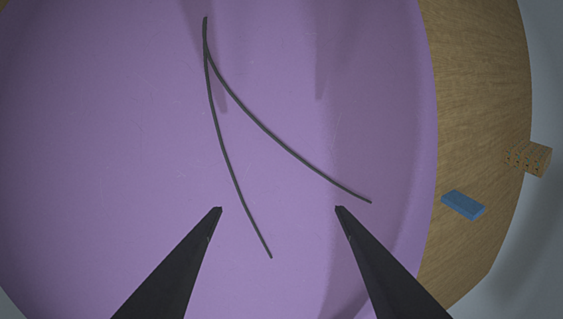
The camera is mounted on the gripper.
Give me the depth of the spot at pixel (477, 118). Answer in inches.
53.5in
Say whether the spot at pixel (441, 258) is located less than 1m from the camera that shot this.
No
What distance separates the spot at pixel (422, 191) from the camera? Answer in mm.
240mm
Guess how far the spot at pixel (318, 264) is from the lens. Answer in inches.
9.5in
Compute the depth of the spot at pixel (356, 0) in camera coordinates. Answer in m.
0.162m
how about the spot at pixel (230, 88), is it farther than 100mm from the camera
Yes
